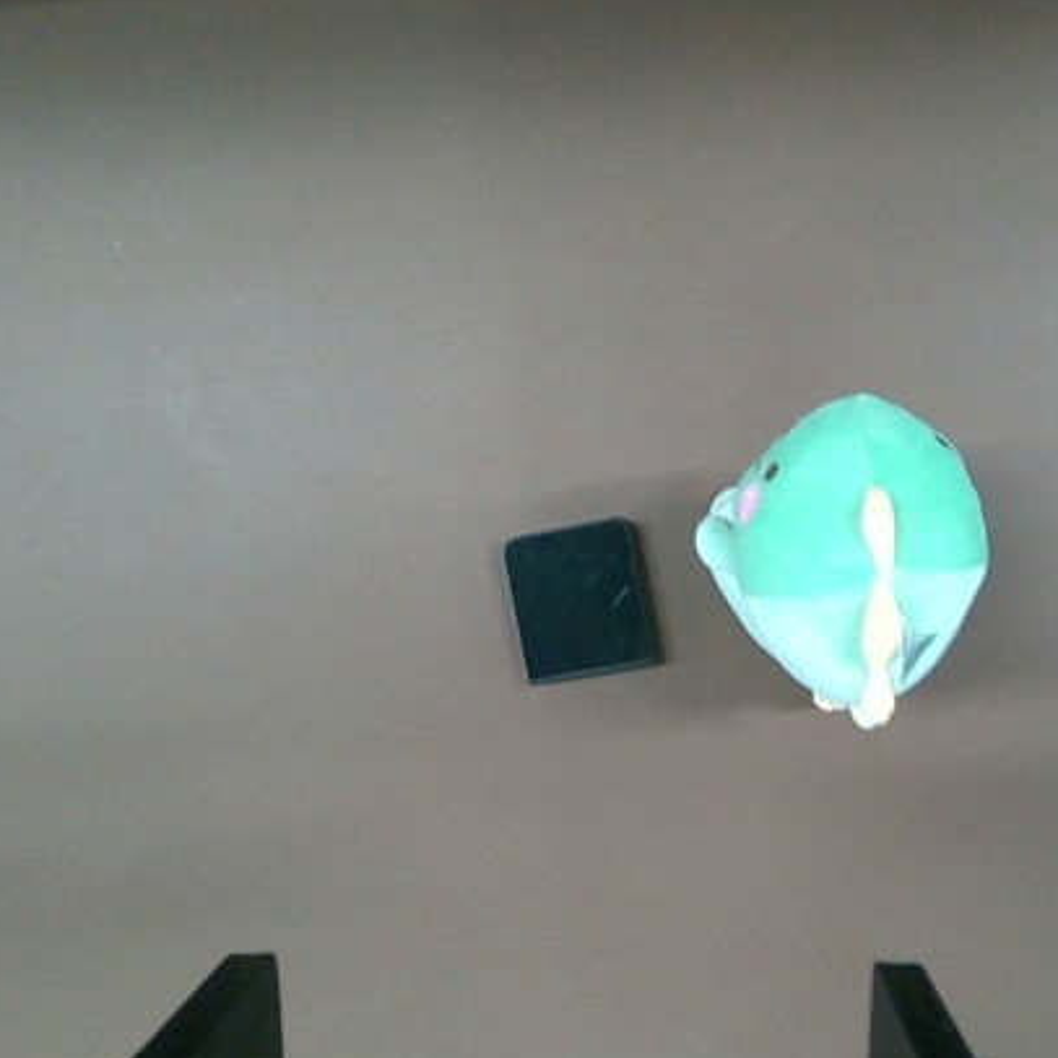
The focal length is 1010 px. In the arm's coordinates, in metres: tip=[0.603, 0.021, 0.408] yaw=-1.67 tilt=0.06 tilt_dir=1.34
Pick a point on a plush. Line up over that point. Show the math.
Plush: at (843, 549)
Where the gripper would land: (669, 647)
Gap right in the image ≈ 0.072 m
Gap up in the image ≈ 0.061 m
Image right, in the arm's axes = (cos(yaw), sin(yaw)) = (cos(-1.67), sin(-1.67)) = (-0.099, -0.995)
Image up, in the arm's axes = (-sin(yaw), cos(yaw)) = (0.995, -0.099)
Move = gap right × image right + gap up × image up = 0.072 × (-0.099, -0.995) + 0.061 × (0.995, -0.099) = (0.054, -0.078) m
New position = tip + move = (0.603, 0.021) + (0.054, -0.078) = (0.657, -0.057) m
Length of the move = √(0.054² + (-0.078)²) = 0.095 m
Lined up before the move (within 0.02 m)? 0.095 ≥ 0.02, so no
